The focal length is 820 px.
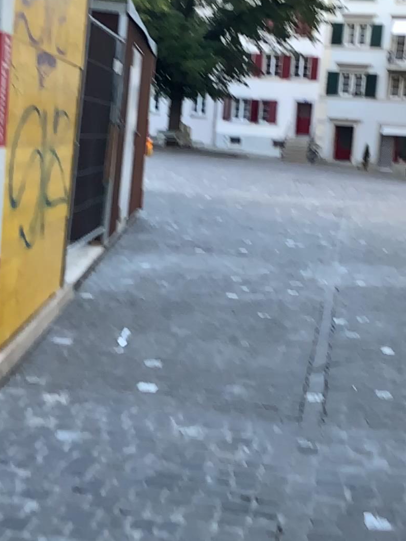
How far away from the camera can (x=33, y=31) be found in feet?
14.9

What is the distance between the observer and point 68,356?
4787 millimetres

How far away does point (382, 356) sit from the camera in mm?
4801

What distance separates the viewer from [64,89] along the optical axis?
15.6 feet

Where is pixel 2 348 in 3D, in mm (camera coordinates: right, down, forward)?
(-1001, 390, 4263)

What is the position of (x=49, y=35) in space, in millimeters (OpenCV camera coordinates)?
(-847, -1301, 4563)

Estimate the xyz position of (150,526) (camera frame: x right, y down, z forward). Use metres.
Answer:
(-0.17, 0.84, 2.78)

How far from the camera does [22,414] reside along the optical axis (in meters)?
3.78

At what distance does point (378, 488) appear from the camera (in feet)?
10.00

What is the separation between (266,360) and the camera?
4.96m

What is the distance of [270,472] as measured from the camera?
3.20m

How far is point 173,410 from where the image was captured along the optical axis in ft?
13.5
